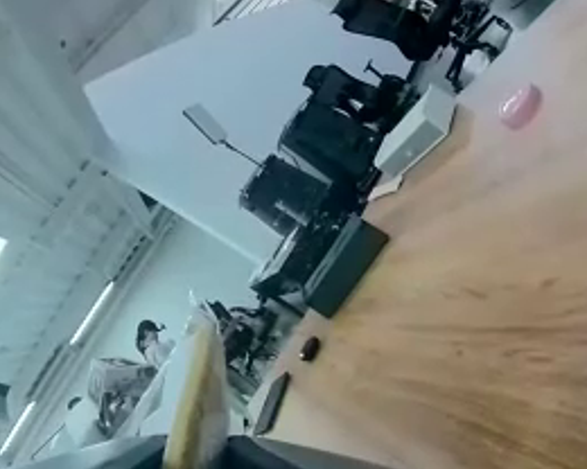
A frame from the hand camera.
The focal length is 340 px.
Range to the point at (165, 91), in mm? around 3487 mm
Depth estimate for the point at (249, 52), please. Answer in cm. around 399.4 cm
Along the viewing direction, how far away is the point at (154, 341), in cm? around 278.1 cm
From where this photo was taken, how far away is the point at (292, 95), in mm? around 3853 mm
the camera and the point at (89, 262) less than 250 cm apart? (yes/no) no
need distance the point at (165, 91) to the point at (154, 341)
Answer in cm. around 269.4 cm
